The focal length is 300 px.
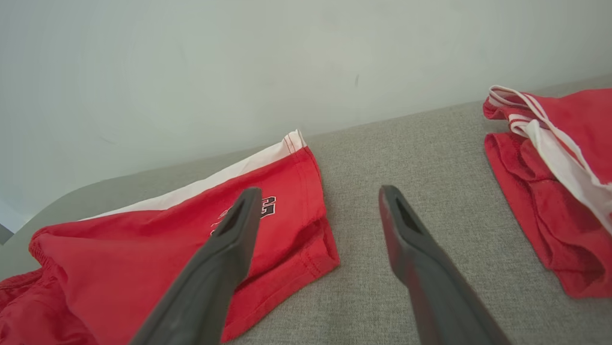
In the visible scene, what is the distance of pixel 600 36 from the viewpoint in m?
0.32

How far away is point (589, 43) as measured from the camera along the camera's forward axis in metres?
0.33

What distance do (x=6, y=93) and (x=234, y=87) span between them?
48.1 cm

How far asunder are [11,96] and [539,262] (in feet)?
2.76

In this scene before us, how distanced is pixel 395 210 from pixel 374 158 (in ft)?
0.54

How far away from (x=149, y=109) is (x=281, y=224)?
447mm

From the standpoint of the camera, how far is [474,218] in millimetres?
176

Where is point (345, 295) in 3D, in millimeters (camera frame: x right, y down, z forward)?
(22, 69, 166)

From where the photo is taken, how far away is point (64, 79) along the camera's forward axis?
0.53 m

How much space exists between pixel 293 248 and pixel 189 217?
0.402 feet

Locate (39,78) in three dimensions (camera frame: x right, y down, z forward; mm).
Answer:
(-477, -168, 545)

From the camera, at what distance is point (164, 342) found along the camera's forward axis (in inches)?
2.31

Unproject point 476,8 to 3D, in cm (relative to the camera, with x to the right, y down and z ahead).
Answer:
(20.9, -20.1, 33.7)

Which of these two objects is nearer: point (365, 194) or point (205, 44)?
point (365, 194)

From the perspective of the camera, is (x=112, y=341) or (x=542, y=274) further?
(x=112, y=341)

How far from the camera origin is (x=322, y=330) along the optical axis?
157 mm

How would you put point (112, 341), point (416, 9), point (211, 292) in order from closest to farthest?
point (211, 292) < point (112, 341) < point (416, 9)

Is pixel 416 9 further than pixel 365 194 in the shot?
Yes

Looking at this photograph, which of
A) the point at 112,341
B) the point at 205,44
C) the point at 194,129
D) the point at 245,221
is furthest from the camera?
the point at 194,129

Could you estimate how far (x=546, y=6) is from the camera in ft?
1.04

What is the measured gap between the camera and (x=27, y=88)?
1.858ft

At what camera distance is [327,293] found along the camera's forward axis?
6.72 inches

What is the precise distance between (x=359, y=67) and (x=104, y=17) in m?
0.38
